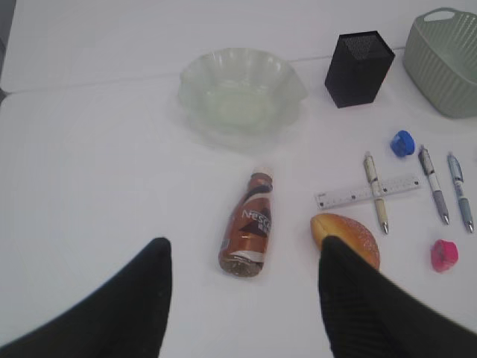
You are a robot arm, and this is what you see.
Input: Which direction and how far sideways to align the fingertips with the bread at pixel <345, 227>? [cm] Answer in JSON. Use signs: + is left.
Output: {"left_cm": -13.2}
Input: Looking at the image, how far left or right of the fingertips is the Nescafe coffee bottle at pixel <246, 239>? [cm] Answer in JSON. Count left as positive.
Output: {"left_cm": -0.5}
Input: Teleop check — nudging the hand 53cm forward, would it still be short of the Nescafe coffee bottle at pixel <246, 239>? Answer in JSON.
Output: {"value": false}
